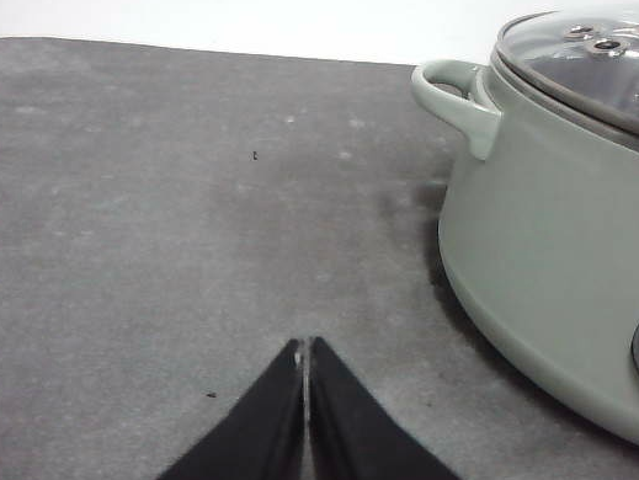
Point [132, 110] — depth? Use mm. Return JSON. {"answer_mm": 524}
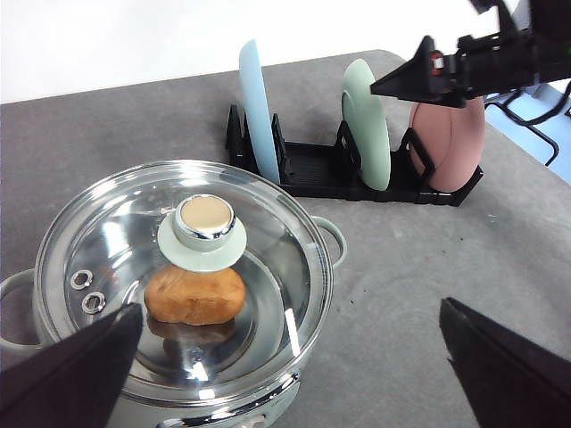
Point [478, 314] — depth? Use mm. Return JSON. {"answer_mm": 98}
